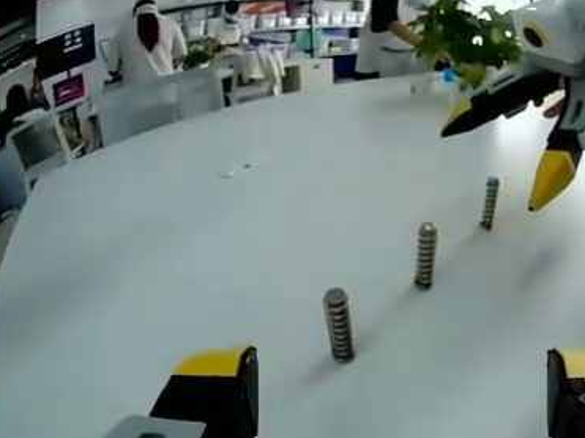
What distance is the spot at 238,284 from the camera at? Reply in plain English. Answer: Looks like 299 mm.
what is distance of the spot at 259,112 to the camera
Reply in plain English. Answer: Roughly 950 mm.
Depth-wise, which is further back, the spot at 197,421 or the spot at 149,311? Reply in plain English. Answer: It's the spot at 149,311.
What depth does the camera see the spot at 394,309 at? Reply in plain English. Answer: The spot at 394,309 sits about 243 mm away.
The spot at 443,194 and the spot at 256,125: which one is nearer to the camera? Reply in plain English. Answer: The spot at 443,194 sits closer.
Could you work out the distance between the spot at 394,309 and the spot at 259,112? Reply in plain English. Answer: Around 824 mm.
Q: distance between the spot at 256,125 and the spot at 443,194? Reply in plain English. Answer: Close to 550 mm.
